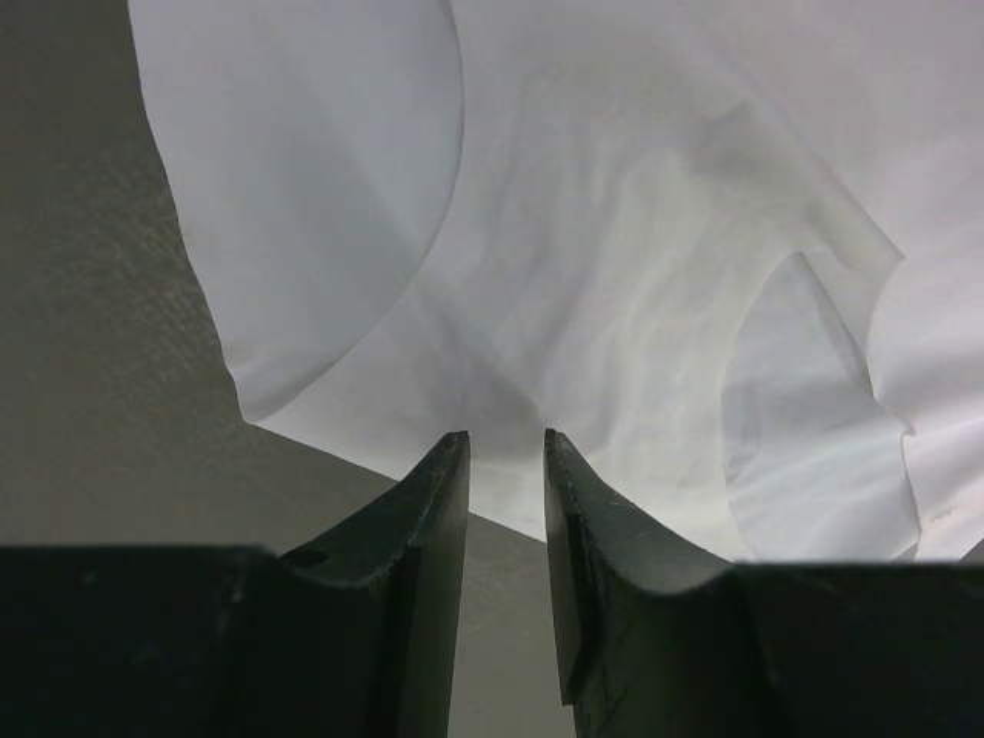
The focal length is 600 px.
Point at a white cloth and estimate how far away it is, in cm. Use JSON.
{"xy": [654, 152], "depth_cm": 12.7}
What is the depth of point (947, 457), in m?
0.179
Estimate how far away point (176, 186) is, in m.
0.123
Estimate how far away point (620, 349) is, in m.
0.150
